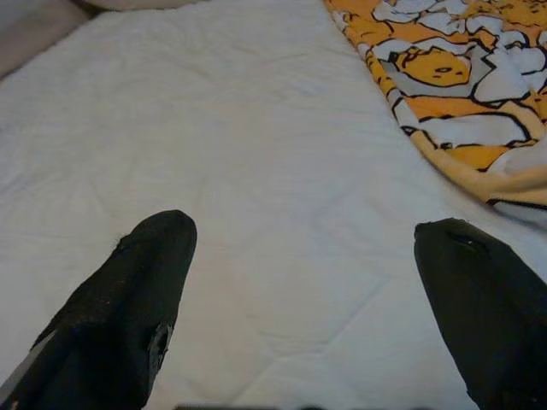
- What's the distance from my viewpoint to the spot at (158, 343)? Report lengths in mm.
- 76 mm
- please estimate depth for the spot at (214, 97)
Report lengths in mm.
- 568 mm
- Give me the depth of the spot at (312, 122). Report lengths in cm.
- 47.4 cm
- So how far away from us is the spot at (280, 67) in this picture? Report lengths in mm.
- 626 mm
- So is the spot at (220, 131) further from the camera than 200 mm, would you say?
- yes
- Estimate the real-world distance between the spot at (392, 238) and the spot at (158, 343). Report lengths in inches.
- 10.7 in
